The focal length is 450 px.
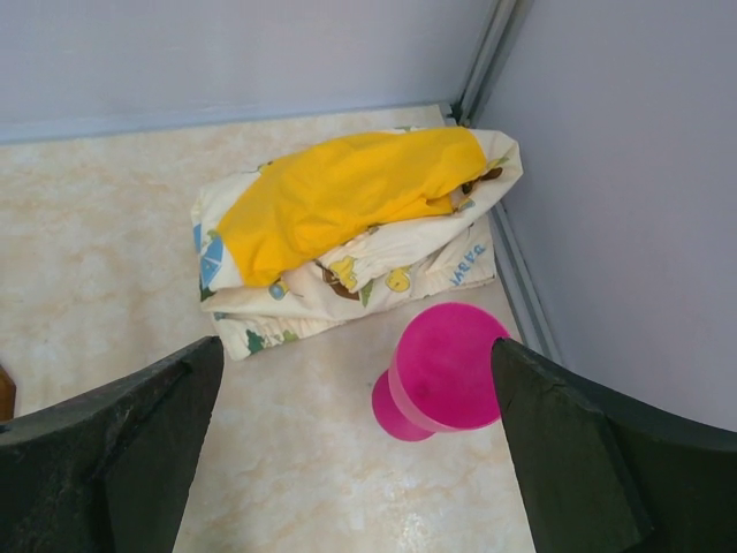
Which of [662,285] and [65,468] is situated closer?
[65,468]

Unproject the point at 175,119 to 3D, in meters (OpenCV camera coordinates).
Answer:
(-0.236, -0.196, 0.547)

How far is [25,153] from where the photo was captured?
1.658 feet

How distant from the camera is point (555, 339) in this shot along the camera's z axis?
0.524 m

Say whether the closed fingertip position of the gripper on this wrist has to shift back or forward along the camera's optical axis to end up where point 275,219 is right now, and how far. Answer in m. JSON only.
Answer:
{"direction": "forward", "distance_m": 0.270}

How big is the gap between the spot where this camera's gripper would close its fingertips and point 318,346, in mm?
311

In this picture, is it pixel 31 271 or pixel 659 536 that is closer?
pixel 659 536

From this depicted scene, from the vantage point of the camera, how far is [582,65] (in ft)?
1.366

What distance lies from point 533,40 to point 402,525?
50.3 centimetres

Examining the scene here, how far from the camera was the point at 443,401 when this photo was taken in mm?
368

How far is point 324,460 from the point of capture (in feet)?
1.351

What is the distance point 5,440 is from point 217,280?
34.2 cm

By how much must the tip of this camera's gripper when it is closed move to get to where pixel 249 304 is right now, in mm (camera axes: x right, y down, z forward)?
(-106, 3, 268)

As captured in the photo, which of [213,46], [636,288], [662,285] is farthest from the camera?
[213,46]

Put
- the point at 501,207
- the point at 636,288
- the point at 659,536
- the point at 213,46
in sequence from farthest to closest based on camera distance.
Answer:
1. the point at 501,207
2. the point at 213,46
3. the point at 636,288
4. the point at 659,536

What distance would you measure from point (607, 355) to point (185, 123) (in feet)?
1.784

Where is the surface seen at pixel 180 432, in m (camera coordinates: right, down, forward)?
(-0.048, 0.039, 0.114)

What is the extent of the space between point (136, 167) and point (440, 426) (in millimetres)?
445

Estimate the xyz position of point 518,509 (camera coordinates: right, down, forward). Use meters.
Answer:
(0.139, 0.212, 0.413)

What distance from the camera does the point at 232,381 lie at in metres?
0.430

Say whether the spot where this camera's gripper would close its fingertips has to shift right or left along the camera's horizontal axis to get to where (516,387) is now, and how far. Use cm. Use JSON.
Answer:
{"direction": "right", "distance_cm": 4.5}

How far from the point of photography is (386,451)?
1.381 feet

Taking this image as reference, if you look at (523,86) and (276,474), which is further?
(523,86)

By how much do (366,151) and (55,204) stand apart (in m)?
0.342

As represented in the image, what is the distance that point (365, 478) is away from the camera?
1.343 feet

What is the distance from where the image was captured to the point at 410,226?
44.8cm

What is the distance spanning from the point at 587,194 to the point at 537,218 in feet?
0.301
